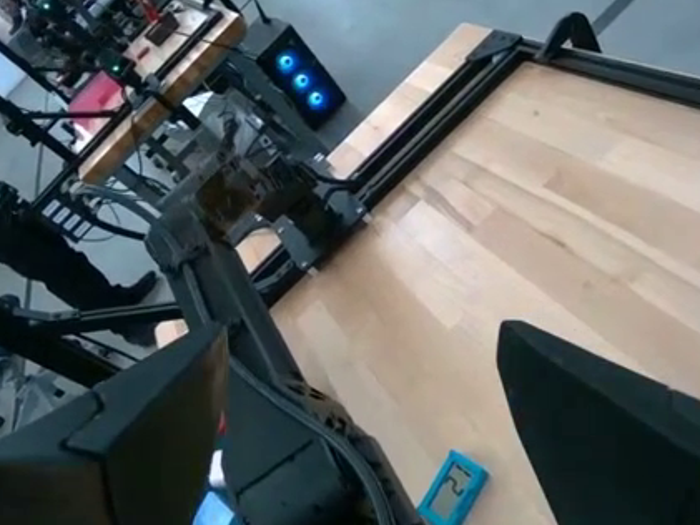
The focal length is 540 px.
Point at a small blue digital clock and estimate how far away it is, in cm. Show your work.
Position in the image: (461, 479)
Edges: (434, 482), (473, 504)
Apparent span = sqrt((473 - 434)**2 + (504 - 482)**2) = 45 px
Physical span ~ 3.6 cm
Depth = focal length * physical span / apparent span = 540 * 3.6 / 45 = 43.2 cm
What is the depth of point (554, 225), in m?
0.570
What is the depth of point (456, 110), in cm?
75.9
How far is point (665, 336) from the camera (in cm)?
44.2
